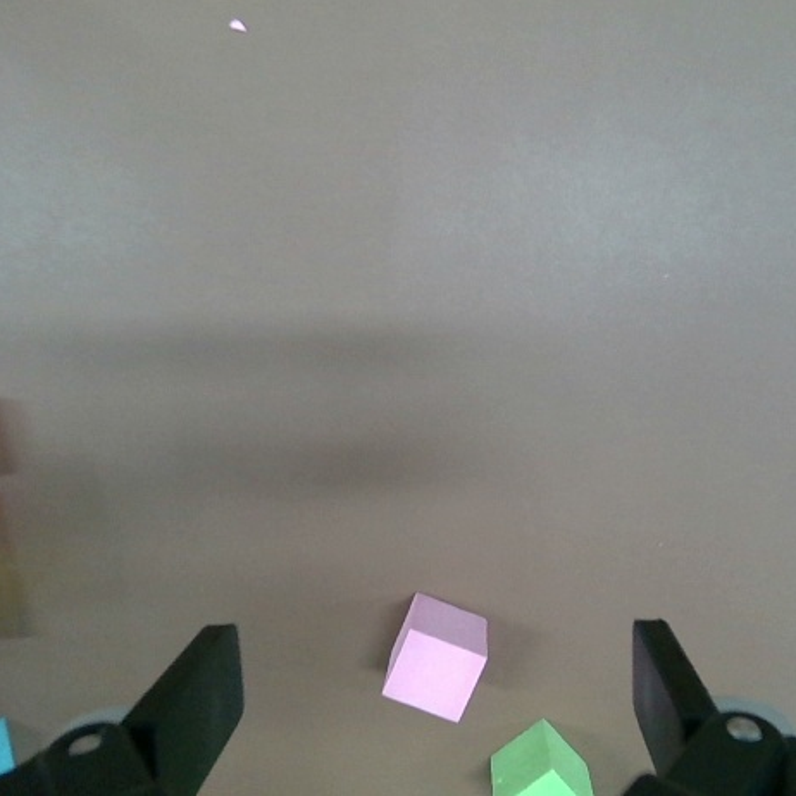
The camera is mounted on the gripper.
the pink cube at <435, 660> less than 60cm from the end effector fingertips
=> yes
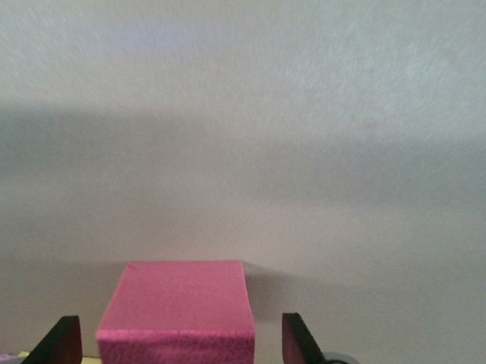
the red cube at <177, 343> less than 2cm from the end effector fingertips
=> no
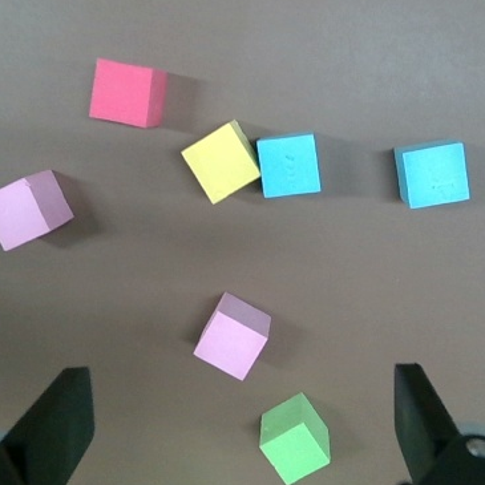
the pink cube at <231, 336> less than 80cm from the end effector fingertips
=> yes
